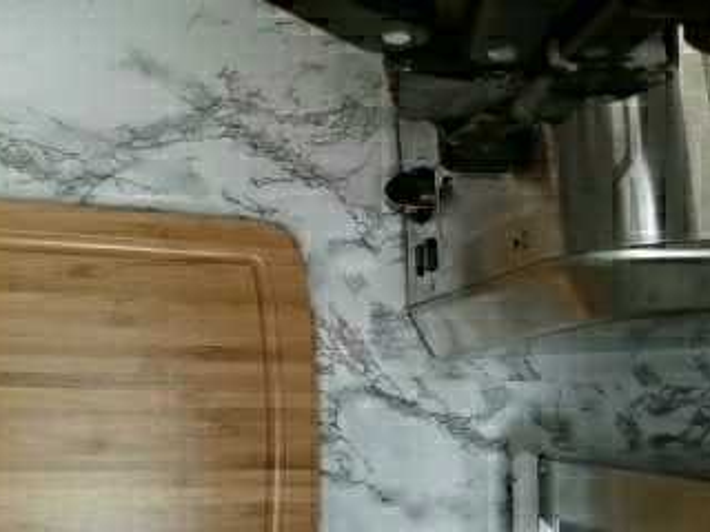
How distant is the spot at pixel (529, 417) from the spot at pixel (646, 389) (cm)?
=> 8 centimetres.
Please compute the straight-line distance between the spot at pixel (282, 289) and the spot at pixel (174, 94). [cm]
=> 12 centimetres.
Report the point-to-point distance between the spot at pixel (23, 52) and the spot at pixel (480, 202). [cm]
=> 26 centimetres.
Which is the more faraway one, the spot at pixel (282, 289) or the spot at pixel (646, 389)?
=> The spot at pixel (646, 389).
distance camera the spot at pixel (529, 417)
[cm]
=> 39 centimetres.
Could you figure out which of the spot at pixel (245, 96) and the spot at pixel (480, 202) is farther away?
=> The spot at pixel (245, 96).
